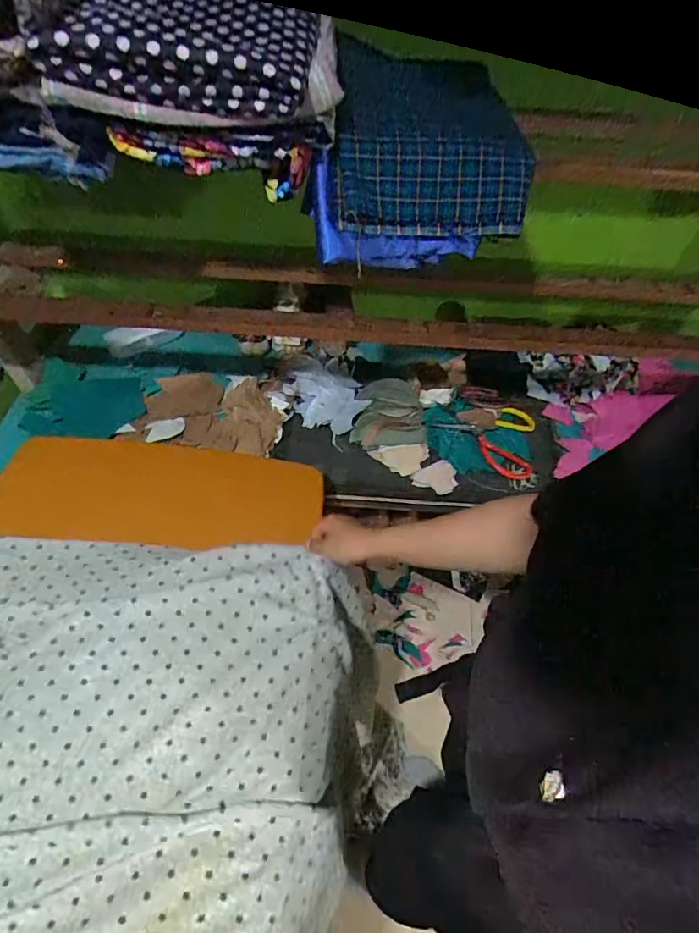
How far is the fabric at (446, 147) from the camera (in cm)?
50.3
